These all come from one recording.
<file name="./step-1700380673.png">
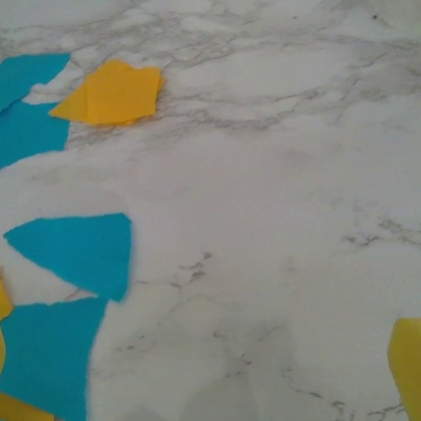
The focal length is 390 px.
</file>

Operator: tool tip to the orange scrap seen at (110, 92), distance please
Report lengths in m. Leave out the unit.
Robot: 0.195
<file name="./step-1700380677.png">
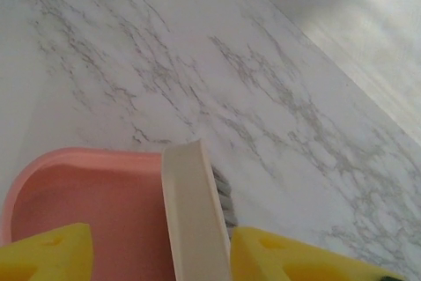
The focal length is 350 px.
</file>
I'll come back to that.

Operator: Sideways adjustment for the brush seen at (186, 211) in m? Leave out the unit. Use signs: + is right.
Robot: 0.011
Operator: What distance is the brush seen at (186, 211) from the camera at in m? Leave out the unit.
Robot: 0.158
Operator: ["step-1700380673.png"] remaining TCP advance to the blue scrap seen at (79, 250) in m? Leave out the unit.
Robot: 0.083
